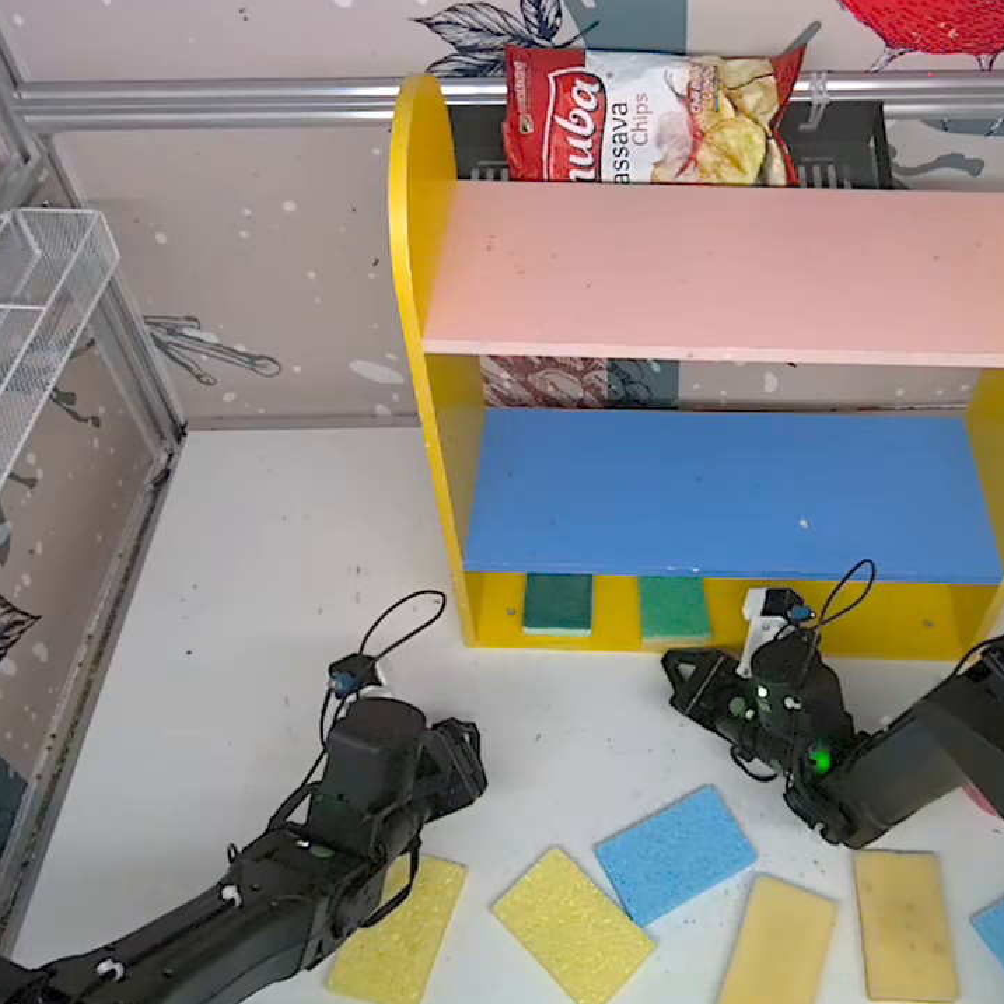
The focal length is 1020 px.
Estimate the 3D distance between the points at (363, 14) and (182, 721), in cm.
69.0
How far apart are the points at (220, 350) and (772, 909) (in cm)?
86.1
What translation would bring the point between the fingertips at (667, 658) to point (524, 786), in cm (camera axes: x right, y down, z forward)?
-13.5, 10.7, -6.7
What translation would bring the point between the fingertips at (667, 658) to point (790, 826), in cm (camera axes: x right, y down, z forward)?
10.4, 13.7, -8.9
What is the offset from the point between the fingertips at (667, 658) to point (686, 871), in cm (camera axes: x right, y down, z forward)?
0.8, 16.1, -13.2
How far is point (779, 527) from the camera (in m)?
0.948
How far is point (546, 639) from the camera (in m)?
1.025
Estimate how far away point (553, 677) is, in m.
1.008
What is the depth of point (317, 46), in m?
0.927
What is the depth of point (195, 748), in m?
0.973
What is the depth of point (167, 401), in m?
1.236
